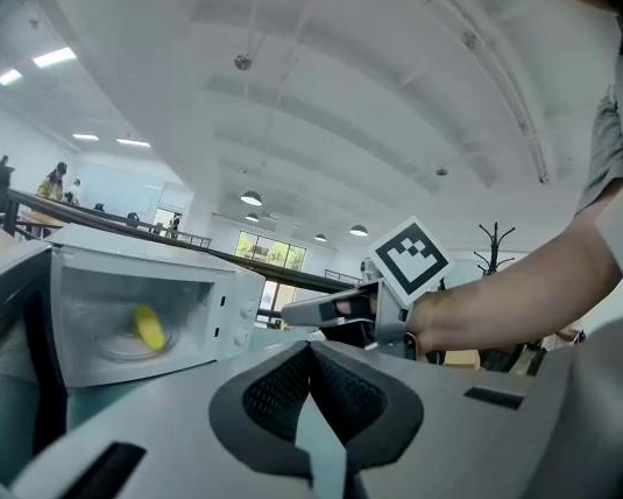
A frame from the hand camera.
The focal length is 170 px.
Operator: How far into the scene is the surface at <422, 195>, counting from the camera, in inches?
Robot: I'd say 163.0in.
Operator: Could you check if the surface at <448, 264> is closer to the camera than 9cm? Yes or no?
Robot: No.
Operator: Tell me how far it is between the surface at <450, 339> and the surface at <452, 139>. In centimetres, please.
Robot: I get 366.8cm.
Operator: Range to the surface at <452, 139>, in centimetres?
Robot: Its depth is about 227.4cm.
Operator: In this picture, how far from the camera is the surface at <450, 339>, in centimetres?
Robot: It's about 15.9cm away.
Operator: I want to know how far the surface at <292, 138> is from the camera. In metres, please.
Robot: The depth is 3.385m.
